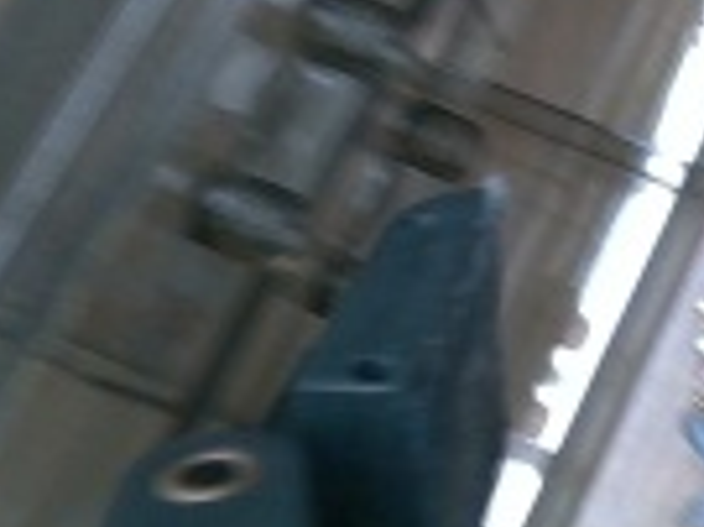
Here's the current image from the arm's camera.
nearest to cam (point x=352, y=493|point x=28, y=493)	point x=352, y=493
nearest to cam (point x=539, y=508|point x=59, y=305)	point x=59, y=305
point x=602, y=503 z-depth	19.7 cm
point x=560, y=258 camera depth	21.2 cm
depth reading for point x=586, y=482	19.9 cm
